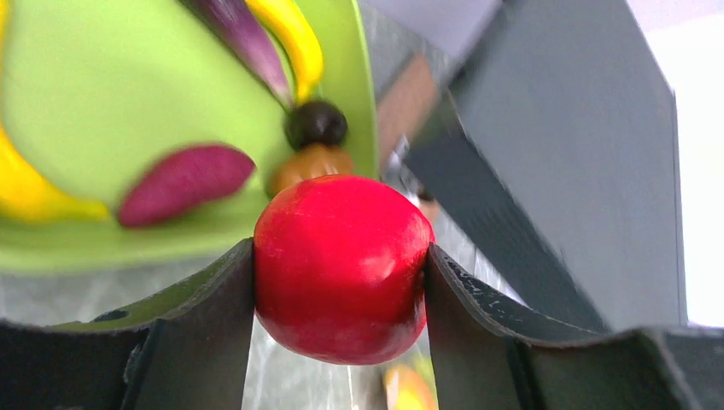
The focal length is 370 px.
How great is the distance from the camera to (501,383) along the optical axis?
65 millimetres

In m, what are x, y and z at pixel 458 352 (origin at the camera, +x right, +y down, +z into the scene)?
(0.025, 0.037, 0.093)

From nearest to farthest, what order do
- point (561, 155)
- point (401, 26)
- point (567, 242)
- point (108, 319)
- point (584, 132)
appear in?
1. point (108, 319)
2. point (567, 242)
3. point (561, 155)
4. point (584, 132)
5. point (401, 26)

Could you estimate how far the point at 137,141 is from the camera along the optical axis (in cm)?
29.4

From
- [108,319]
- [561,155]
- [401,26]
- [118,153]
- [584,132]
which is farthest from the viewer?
[401,26]

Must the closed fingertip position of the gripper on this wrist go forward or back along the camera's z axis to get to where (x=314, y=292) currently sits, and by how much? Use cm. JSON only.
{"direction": "back", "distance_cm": 3.4}

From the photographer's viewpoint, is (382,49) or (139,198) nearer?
(139,198)

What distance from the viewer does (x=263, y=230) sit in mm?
131

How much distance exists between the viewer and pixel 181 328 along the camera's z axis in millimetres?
75

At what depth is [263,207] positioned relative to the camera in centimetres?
37.6

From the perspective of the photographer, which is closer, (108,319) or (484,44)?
(108,319)

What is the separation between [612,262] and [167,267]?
333mm

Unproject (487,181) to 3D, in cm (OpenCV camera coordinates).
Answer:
(6.2, -1.3, 18.0)

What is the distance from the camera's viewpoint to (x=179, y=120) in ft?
1.055

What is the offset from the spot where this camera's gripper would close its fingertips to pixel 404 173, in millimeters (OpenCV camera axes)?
(72, -68, 410)

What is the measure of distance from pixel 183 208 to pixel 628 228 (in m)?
0.337

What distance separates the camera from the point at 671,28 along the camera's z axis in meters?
0.720

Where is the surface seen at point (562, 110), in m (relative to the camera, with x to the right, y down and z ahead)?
(0.134, -0.064, 0.244)

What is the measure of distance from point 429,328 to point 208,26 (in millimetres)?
349

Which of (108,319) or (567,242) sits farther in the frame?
(567,242)

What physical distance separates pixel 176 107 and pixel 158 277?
14.6 cm

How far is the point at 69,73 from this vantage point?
0.865 feet

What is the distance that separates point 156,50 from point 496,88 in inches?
11.08

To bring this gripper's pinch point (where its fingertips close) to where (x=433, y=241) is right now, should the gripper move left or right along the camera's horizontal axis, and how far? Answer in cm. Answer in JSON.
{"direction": "right", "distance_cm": 3.4}

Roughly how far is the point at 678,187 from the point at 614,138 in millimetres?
166

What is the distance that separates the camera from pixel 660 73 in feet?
1.539

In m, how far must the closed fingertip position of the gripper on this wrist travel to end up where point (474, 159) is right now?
0.076
